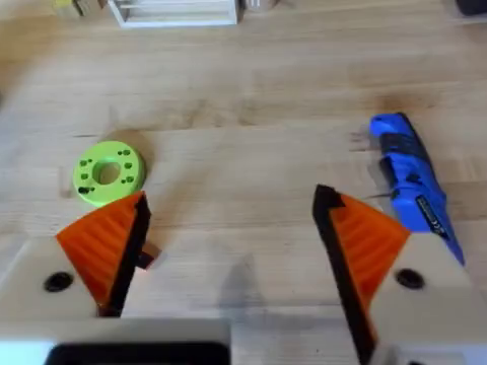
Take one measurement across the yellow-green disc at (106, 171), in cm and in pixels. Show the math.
Actual size ≈ 9.2 cm
Opposite edges: (74, 188), (139, 156)
Size in the image = √((139 − 74)² + (188 − 156)²) = 72 px
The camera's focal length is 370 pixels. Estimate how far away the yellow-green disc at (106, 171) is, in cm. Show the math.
Distance = focal length × actual size ÷ size in the image = 370 × 9.2 ÷ 72 = 47.3 cm
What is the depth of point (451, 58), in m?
0.505
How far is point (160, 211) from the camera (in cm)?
47.2
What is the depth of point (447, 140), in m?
0.463
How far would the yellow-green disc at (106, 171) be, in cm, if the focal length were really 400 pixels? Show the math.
Distance = focal length × actual size ÷ size in the image = 400 × 9.2 ÷ 72 = 51.1 cm
